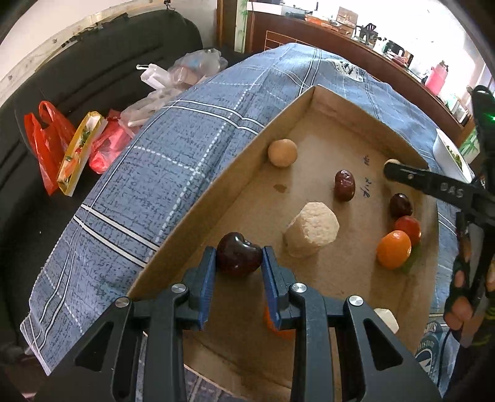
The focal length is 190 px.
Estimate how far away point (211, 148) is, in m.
0.167
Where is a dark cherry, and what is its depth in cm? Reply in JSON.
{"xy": [238, 254], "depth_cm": 11.2}
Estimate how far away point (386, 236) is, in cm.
12.2
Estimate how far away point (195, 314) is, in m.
0.068
